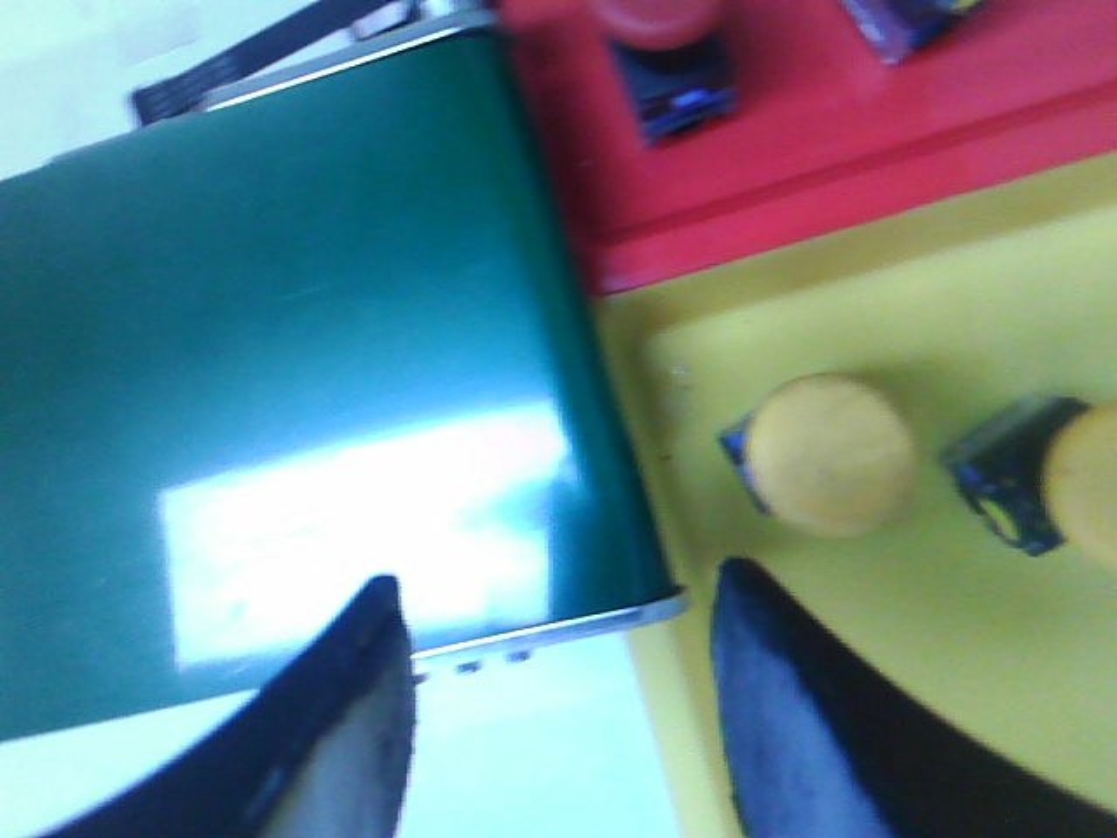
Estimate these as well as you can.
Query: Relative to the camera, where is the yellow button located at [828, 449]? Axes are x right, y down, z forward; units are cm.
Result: (6.4, 1.2, 20.0)
